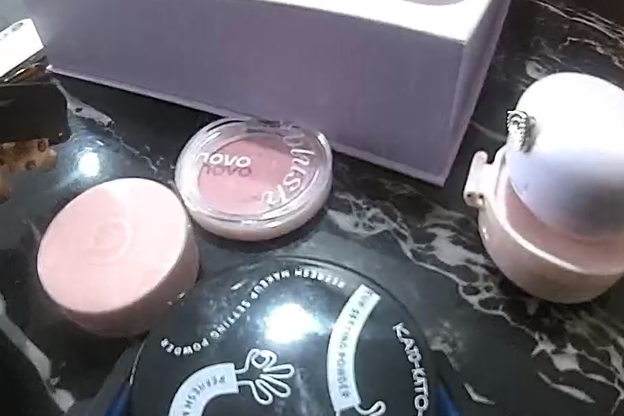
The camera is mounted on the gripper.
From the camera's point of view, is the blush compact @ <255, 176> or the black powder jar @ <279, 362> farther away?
the blush compact
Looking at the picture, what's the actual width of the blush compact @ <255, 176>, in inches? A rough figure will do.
around 2in
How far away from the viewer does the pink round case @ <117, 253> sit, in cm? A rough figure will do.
around 13cm
